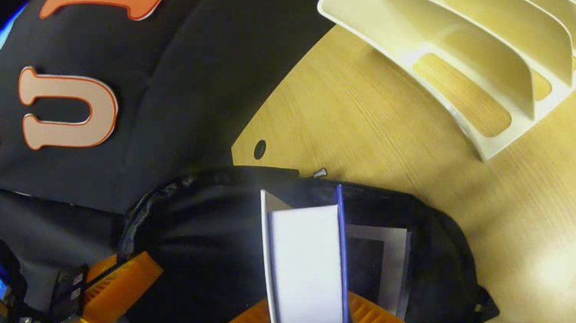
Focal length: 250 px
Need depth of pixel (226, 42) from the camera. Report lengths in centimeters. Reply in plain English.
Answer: I'd estimate 46.2 cm.
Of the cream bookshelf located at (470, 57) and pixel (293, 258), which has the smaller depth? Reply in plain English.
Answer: Pixel (293, 258) is closest.
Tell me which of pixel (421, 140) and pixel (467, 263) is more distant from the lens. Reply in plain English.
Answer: Pixel (421, 140) is further.
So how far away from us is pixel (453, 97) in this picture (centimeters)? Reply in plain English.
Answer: Estimated at 26.4 cm.
